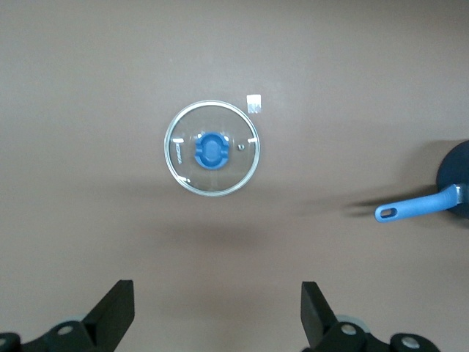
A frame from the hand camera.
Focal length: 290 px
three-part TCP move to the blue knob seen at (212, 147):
Left by 1.3in / up by 3.5in / forward by 13.5in
